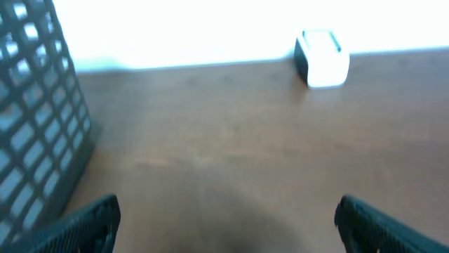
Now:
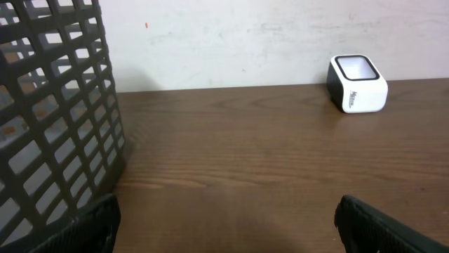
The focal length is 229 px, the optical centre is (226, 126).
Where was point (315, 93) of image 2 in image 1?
[283, 68]
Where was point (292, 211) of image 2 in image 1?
[257, 181]
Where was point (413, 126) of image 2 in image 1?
[370, 98]
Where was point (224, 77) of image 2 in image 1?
[193, 54]
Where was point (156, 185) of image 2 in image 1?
[126, 165]
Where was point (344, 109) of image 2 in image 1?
[309, 84]
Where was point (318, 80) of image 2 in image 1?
[286, 55]
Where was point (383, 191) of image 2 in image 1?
[339, 158]
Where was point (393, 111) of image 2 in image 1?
[354, 84]
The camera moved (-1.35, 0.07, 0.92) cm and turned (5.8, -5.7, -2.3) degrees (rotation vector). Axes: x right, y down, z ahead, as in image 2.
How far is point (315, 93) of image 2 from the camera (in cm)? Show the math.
Match in image 1: (283, 68)
Lens distortion: small
Without the rotation = (283, 68) rotated by (-5.8, 5.7, 2.3) degrees = (308, 94)
Parallax in x = 308 - 315 = -7 px, too small to triangulate
Estimated depth ≈ 56.4 cm
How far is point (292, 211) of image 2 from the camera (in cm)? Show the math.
Match in image 1: (257, 181)
Lens distortion: small
Without the rotation = (257, 181) rotated by (-5.8, 5.7, 2.3) degrees = (279, 209)
Parallax in x = 279 - 292 = -13 px
Pixels from centre = 279 - 226 = 53 px
Depth = (focal length · move right - pixels from centre · move ahead) / parallax = (229 · (-1.35) - 53 · 0.92) / (-13) = (-309.15 - 48.76) / (-13) = -357.91 / (-13) = 27.5 cm
